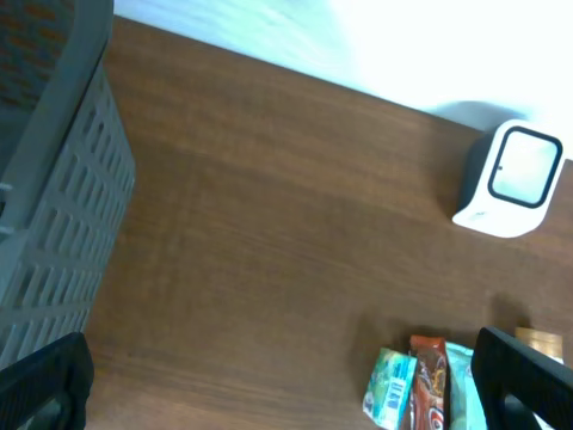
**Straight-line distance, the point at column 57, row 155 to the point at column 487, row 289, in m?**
0.494

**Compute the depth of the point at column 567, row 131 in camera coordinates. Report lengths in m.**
0.483

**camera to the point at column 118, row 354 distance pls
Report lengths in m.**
0.426

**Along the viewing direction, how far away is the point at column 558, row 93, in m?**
0.427

